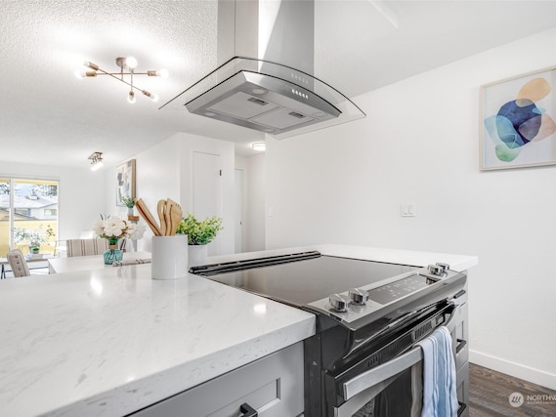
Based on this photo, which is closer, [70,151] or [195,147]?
[195,147]

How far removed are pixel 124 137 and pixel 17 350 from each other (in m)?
4.31

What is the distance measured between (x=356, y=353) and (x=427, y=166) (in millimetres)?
2107

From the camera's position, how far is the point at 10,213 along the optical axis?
19.8 feet

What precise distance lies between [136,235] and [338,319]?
1.72 meters

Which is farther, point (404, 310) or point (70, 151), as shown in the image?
point (70, 151)

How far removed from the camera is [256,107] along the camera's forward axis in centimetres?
120

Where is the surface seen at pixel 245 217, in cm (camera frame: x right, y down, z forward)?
(-68, 18, 582)

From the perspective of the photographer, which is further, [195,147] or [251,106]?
[195,147]

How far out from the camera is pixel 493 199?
2.01m

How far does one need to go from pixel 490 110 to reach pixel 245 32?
1848 mm

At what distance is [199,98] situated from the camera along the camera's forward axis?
116cm

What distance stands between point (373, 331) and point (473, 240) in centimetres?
189

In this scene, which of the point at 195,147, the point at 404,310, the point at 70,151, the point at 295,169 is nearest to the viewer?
the point at 404,310

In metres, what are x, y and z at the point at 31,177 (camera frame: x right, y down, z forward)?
(-5.61, -0.71, 6.22)

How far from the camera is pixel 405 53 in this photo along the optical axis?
2088 mm

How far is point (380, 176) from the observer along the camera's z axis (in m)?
2.61

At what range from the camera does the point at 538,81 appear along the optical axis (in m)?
1.84

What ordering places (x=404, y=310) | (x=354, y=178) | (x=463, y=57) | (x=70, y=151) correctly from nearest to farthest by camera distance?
(x=404, y=310) < (x=463, y=57) < (x=354, y=178) < (x=70, y=151)

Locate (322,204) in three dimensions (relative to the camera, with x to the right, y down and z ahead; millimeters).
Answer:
(483, -43, 3077)

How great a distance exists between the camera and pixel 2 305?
0.67 meters

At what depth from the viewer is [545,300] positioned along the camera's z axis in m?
1.82

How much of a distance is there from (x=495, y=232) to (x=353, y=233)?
1.10 m
